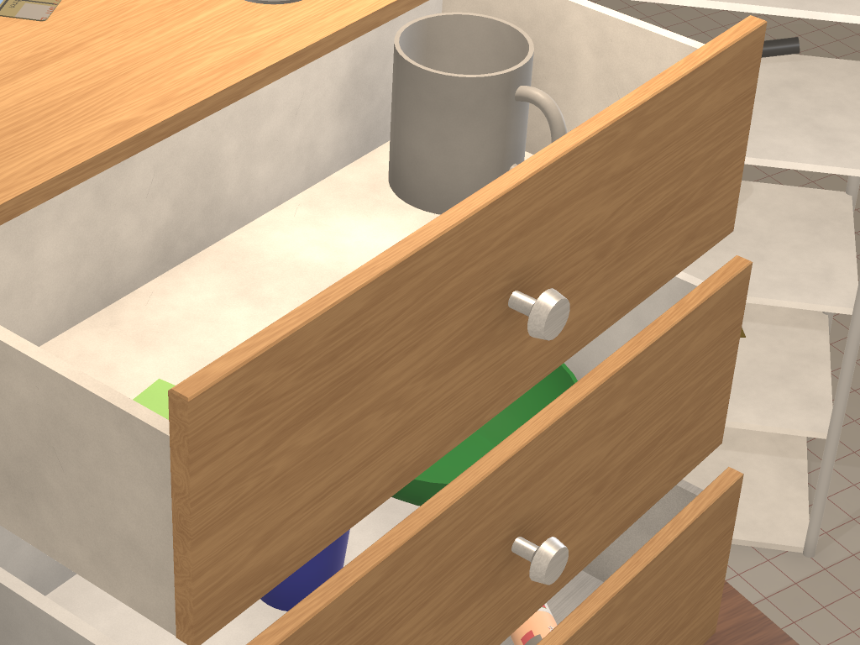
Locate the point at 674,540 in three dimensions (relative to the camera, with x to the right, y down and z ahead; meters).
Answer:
(0.158, 0.141, 1.294)

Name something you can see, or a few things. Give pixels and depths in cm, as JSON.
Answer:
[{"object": "mug", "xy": [460, 112], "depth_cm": 122.0}]

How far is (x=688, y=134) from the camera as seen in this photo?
1155 mm

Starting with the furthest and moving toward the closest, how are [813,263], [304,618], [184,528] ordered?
[813,263] > [304,618] > [184,528]

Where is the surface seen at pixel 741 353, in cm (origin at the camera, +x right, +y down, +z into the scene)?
(44.2, 4.5, 284.4)

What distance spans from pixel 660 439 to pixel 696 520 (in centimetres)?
8.2

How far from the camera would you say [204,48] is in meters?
1.090

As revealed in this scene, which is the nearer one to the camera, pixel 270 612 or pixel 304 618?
pixel 304 618

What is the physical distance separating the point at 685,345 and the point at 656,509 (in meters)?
0.208

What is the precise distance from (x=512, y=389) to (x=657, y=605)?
28.0 cm

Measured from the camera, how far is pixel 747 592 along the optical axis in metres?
2.753

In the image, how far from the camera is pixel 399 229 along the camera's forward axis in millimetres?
1247

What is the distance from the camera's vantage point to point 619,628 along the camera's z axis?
1.276 metres

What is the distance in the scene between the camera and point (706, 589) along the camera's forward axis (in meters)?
1.383

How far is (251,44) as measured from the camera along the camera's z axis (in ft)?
3.598

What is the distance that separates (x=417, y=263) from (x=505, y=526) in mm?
219

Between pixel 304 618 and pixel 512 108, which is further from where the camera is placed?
pixel 512 108

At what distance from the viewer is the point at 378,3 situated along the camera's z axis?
1145mm
